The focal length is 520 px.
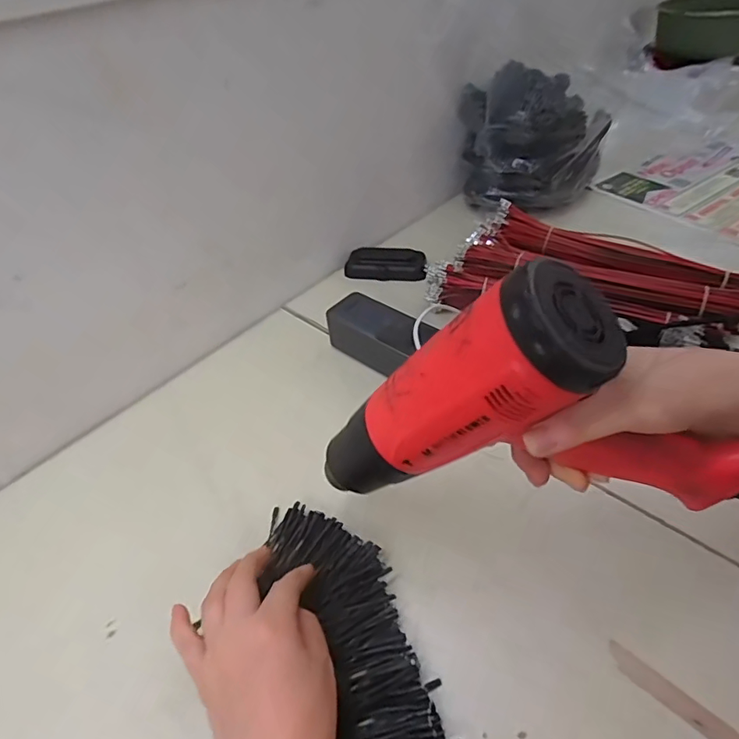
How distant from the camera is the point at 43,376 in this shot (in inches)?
18.06

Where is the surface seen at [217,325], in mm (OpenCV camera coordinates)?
(-172, -50, 585)

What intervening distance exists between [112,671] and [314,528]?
0.173 metres

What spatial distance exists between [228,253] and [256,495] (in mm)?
275

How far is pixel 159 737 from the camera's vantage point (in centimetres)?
33.9

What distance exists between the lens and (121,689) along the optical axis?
362mm

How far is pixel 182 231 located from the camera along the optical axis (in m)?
0.541

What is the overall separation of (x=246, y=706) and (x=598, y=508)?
0.985ft

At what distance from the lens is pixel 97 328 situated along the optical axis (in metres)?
0.487

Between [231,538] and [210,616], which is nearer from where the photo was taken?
[210,616]

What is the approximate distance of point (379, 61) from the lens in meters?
0.622

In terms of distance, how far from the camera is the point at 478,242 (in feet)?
2.105

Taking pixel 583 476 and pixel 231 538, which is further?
pixel 231 538

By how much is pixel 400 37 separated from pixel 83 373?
20.15 inches

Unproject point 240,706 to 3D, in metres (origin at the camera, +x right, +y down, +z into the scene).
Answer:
(-0.072, 0.189, 0.288)

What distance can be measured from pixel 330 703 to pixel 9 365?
371mm

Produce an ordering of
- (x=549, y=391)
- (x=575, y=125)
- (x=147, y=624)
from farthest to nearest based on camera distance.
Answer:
(x=575, y=125) → (x=147, y=624) → (x=549, y=391)

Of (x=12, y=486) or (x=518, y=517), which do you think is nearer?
(x=518, y=517)

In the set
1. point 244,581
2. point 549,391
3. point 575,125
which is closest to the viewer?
point 549,391

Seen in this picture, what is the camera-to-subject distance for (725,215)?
2.380 ft

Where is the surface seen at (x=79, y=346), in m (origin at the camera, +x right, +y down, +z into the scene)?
(-0.269, -0.021, 0.479)

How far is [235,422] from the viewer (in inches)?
21.57

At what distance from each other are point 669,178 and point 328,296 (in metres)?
0.582
